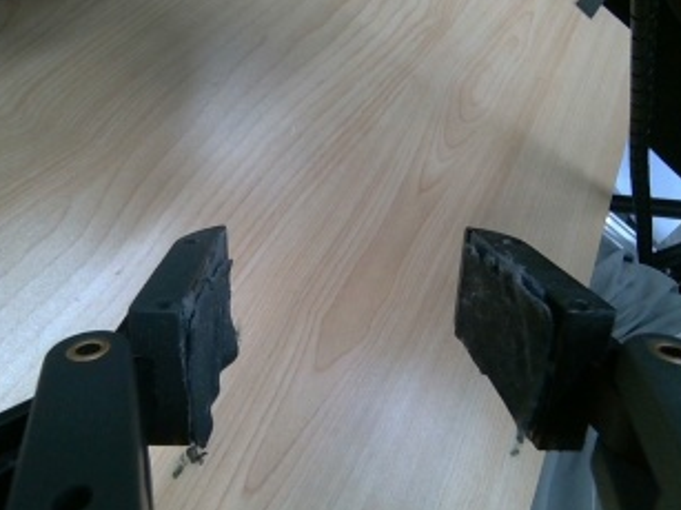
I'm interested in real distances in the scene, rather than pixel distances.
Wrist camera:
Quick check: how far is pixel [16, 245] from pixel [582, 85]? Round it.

43 cm

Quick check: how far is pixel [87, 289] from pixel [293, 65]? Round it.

18 cm

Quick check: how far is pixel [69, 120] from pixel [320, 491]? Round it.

20 cm

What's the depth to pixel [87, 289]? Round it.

19 cm

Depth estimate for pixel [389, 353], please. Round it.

24 cm

